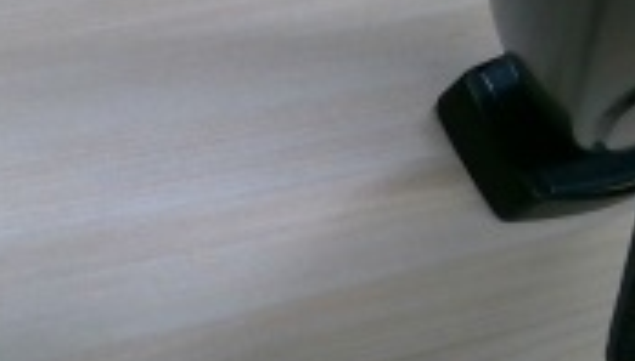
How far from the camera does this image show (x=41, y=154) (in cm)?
20.5

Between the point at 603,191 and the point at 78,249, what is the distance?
154mm

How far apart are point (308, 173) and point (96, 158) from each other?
0.06 metres

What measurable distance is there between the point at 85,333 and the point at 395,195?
0.10m

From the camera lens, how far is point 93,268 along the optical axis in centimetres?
19.7

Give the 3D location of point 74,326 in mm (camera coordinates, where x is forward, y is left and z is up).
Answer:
(188, 60, -36)

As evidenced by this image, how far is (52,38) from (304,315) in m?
0.11

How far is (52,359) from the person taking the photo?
18.3 centimetres

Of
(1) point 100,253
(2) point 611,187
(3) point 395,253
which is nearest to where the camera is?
(1) point 100,253

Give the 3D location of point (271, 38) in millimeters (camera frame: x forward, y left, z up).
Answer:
(249, 15, 44)

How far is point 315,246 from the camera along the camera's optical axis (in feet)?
0.73

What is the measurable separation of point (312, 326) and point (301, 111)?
6.6 cm

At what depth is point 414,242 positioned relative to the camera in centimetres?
23.4

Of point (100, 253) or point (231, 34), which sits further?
point (231, 34)

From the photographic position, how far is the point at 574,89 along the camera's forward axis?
18.1cm

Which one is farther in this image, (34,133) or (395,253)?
(395,253)

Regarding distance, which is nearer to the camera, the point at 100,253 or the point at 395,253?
the point at 100,253

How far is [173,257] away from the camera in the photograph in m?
0.21

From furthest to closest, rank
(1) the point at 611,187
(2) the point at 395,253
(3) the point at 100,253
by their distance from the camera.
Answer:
1. (1) the point at 611,187
2. (2) the point at 395,253
3. (3) the point at 100,253

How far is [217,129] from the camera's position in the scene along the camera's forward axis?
0.23 metres

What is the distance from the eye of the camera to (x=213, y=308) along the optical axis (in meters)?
0.20

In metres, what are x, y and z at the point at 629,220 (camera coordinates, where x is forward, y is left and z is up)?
(0.264, -0.094, -0.013)

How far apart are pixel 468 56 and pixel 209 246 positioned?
4.52 inches
